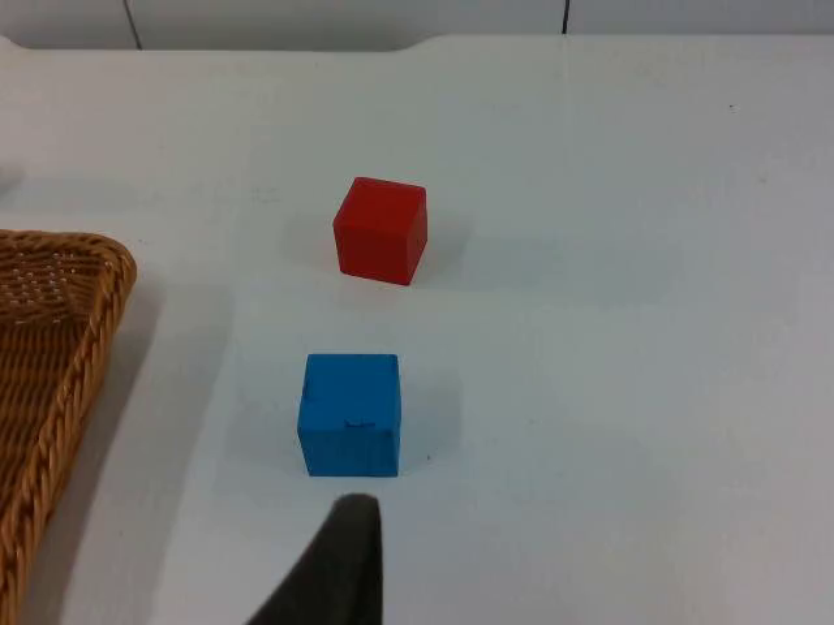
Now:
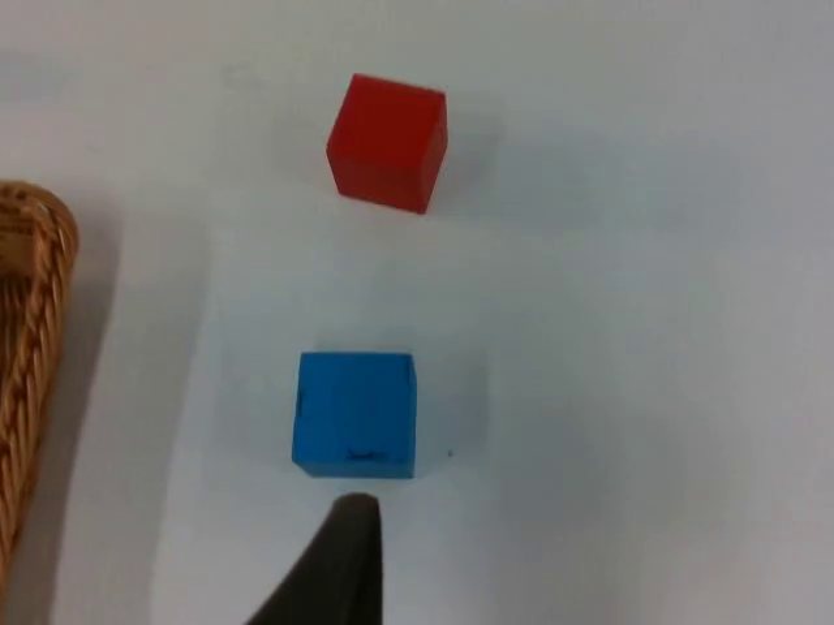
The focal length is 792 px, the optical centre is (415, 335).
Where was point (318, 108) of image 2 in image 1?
[326, 217]
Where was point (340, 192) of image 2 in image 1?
[342, 269]
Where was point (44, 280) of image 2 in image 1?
[107, 298]
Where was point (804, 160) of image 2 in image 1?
[710, 249]
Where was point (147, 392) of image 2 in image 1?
[172, 413]
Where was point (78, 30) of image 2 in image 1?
[139, 168]
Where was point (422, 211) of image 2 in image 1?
[408, 283]
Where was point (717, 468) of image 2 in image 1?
[658, 463]
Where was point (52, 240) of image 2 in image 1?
[116, 272]
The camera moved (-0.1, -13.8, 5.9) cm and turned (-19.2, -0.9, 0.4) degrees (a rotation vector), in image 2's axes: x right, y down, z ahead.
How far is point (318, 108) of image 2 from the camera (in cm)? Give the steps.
Match in image 1: (326, 217)
Lens distortion: small
Corrected for the turn = (326, 217) rotated by (19.2, 0.9, -0.4) degrees = (327, -79)
Shift in y = -79 − 108 = -187 px
Pixels from centre = -79 − 335 = -414 px
Depth = (focal length × move down − pixels from centre × move ahead) / shift = (792 × (-13.8) − (-414) × 5.9) / (-187) = (-10929.6 − (-2442.6)) / (-187) = -8487 / (-187) = 45.4 cm
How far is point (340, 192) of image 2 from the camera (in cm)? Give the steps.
Match in image 1: (342, 269)
Lens distortion: small
Corrected for the turn = (342, 269) rotated by (19.2, 0.9, -0.4) degrees = (347, -16)
Shift in y = -16 − 192 = -208 px
Pixels from centre = -16 − 335 = -351 px
Depth = (focal length × move down − pixels from centre × move ahead) / shift = (792 × (-13.8) − (-351) × 5.9) / (-208) = (-10929.6 − (-2070.9)) / (-208) = -8858.7 / (-208) = 42.6 cm
